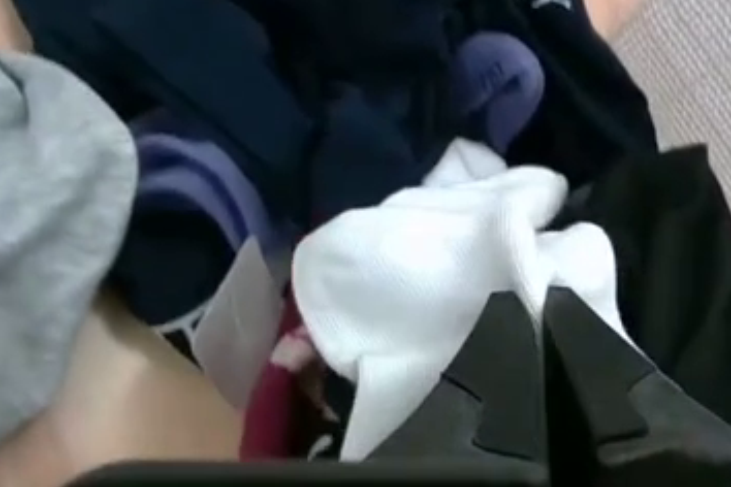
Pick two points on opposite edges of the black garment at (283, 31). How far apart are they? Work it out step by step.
Real span ≈ 17.6 cm
Edge pixels: (32, 31), (593, 31)
Span in pixels = 593 - 32 = 561 px
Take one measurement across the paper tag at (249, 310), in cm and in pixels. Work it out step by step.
Real span ≈ 3.4 cm
Edge pixels: (213, 382), (270, 269)
Span in pixels = √((270 - 213)² + (382 - 269)²) = 127 px
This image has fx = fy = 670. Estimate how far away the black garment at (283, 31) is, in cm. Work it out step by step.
Depth = focal length × real span / span in pixels = 670 × 17.6 / 561 = 21.0 cm
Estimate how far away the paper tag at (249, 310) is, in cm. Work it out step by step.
Depth = focal length × real span / span in pixels = 670 × 3.4 / 127 = 17.9 cm
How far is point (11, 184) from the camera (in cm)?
16.3
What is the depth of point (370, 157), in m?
0.190
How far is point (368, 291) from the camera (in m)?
0.126
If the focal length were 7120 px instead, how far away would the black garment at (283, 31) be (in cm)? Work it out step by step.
Depth = focal length × real span / span in pixels = 7120 × 17.6 / 561 = 223.4 cm
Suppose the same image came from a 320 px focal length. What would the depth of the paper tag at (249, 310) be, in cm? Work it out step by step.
Depth = focal length × real span / span in pixels = 320 × 3.4 / 127 = 8.6 cm
